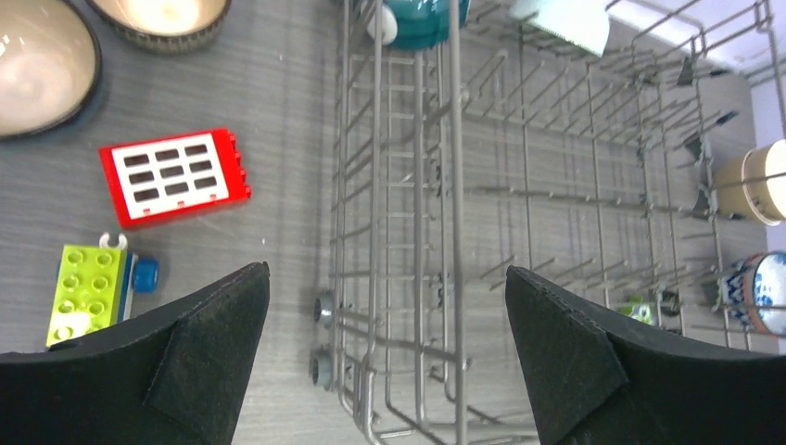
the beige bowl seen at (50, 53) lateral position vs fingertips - 0.268m left.
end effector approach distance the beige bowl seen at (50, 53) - 0.224m.
